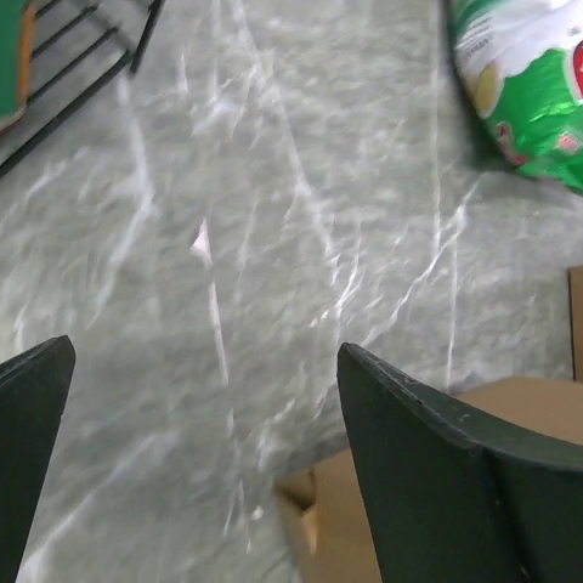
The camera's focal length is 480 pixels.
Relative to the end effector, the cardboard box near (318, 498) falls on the right.
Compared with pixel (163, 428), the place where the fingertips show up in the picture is higher.
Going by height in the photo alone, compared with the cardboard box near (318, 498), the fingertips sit higher.
